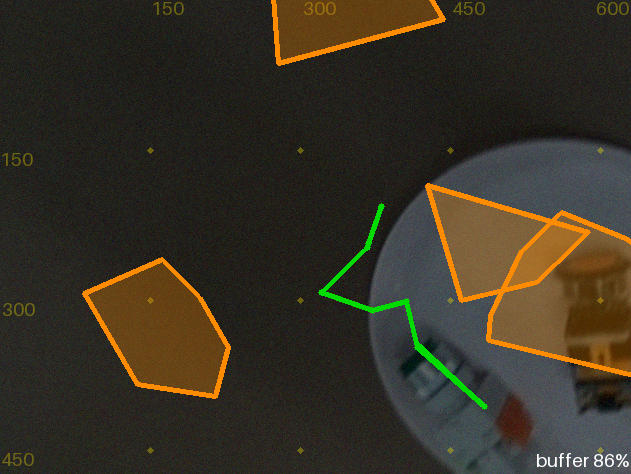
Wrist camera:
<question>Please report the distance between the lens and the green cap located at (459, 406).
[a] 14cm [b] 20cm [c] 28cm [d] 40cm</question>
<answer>d</answer>
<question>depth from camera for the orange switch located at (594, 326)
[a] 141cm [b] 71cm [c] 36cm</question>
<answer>c</answer>
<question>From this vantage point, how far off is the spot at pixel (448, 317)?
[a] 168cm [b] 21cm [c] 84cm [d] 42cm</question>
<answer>d</answer>
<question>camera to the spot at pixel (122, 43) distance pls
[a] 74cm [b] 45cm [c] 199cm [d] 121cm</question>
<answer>b</answer>
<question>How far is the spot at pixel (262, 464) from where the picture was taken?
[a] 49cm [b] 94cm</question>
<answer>a</answer>
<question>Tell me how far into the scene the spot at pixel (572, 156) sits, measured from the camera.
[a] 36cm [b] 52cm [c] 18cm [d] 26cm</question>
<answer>a</answer>
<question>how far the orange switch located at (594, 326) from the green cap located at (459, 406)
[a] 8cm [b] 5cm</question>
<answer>a</answer>
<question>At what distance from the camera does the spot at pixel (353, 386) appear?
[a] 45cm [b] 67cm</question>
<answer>a</answer>
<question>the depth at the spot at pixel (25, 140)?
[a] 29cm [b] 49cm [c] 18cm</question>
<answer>b</answer>
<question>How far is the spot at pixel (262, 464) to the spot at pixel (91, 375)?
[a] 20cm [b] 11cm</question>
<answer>b</answer>
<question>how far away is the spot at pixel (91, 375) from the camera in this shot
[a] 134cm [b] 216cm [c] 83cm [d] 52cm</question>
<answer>d</answer>
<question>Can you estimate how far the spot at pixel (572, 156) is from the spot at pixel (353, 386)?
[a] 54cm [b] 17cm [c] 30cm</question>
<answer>b</answer>
